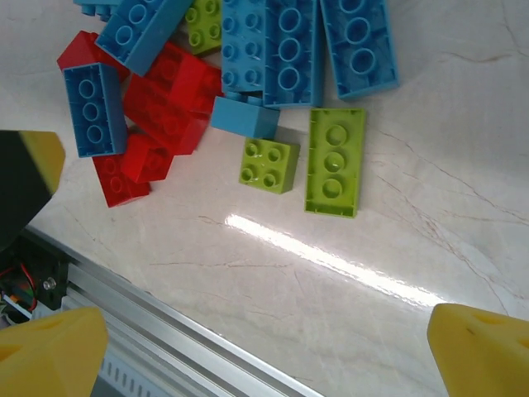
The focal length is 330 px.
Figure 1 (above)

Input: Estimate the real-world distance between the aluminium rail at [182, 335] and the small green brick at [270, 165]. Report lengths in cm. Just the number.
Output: 18.2
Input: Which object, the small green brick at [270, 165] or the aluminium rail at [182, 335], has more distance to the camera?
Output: aluminium rail
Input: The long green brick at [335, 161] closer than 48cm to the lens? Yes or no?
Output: yes
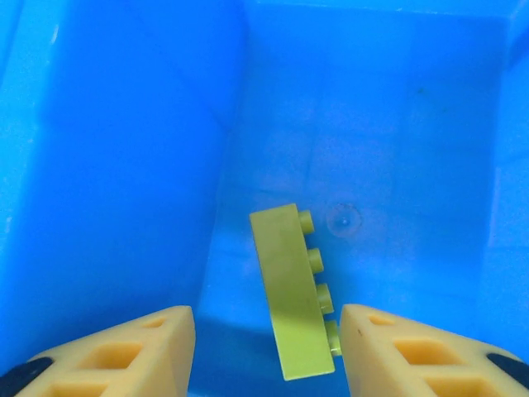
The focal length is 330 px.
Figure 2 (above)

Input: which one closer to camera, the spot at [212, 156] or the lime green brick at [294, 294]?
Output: lime green brick at [294, 294]
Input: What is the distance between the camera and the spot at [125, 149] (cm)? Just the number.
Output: 8.4
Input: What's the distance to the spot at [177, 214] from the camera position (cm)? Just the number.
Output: 11.9
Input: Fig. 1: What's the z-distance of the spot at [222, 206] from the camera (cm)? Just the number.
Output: 24.9
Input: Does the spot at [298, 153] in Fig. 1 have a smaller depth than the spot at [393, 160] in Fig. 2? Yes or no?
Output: no
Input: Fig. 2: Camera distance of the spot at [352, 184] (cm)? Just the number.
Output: 15.6
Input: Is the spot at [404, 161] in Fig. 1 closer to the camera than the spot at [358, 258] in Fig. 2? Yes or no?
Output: no
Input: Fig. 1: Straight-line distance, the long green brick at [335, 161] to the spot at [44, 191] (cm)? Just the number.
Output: 16.1
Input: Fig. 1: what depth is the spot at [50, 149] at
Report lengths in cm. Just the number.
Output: 17.2
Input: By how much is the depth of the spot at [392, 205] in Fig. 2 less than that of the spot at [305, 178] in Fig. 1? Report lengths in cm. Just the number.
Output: 6.4
